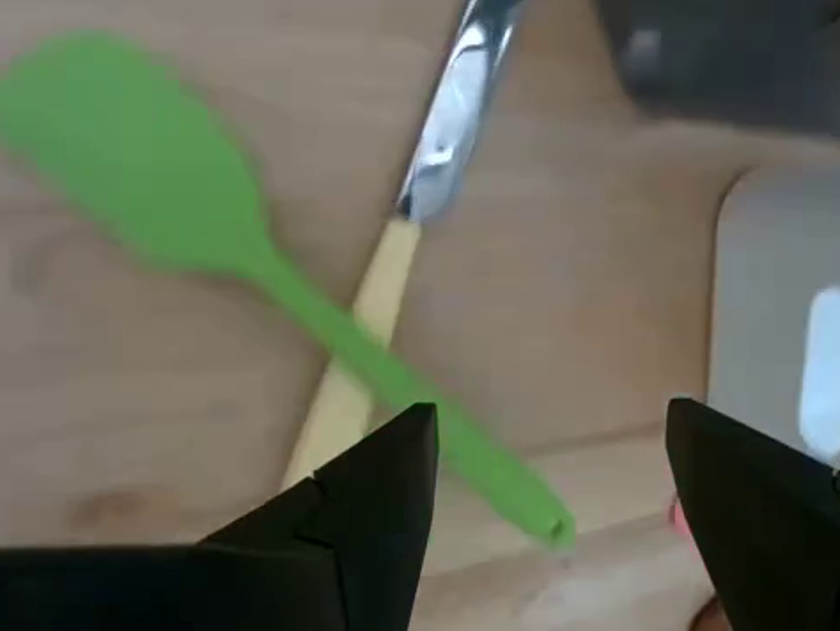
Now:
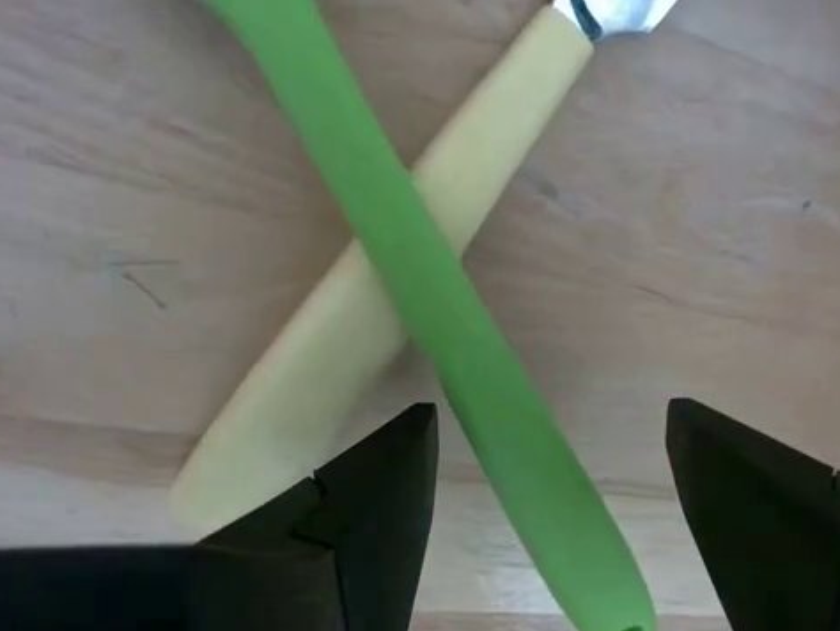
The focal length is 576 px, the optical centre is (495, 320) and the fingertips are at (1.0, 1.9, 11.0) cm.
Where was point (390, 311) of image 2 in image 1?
[364, 386]
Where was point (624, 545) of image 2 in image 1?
[543, 484]
